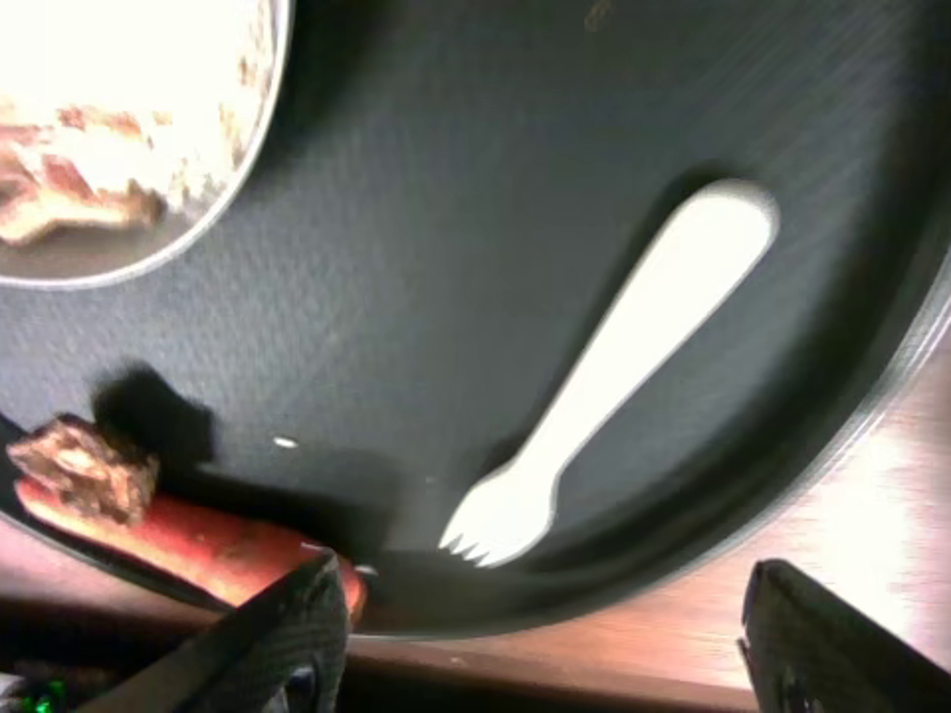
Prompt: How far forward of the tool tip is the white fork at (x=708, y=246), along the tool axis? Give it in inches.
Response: 3.7 in.

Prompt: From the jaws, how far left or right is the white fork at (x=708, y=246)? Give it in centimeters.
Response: Maybe 4.2 cm to the right.

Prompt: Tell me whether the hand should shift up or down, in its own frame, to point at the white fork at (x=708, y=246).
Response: Move up.

